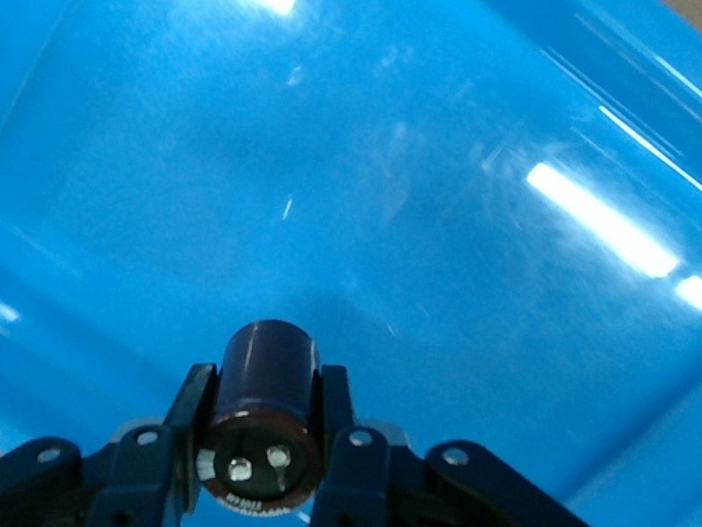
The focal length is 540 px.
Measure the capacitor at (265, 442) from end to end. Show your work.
Actual size ~ 5.0 cm
Endpoints: (246, 512), (297, 327)
Apparent size = sqrt((297 - 246)**2 + (512 - 327)**2) = 192 px
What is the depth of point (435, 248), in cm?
21.1
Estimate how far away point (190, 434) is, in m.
0.126
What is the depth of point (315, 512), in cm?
8.8
